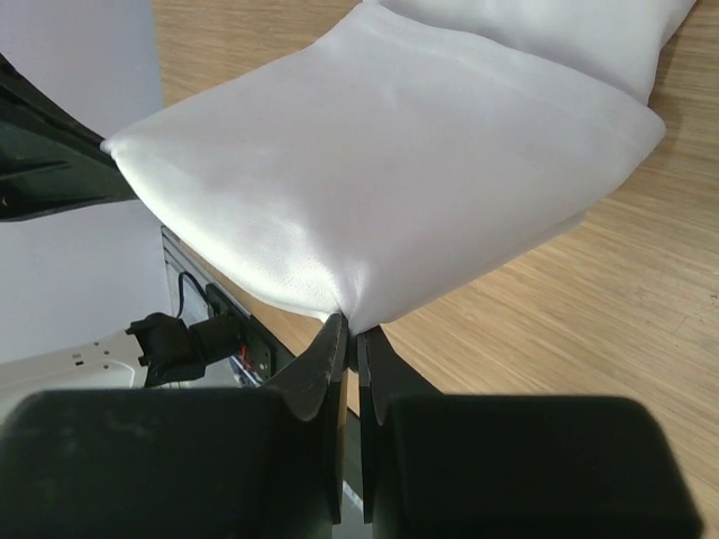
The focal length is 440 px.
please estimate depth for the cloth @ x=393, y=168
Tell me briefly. 18.1 cm, roughly.
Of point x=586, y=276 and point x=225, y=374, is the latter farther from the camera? yes
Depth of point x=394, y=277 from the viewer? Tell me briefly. Maybe 14.4 cm.
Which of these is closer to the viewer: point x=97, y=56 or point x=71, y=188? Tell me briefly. point x=71, y=188
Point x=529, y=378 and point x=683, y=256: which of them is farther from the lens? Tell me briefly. Point x=529, y=378, I'd say.
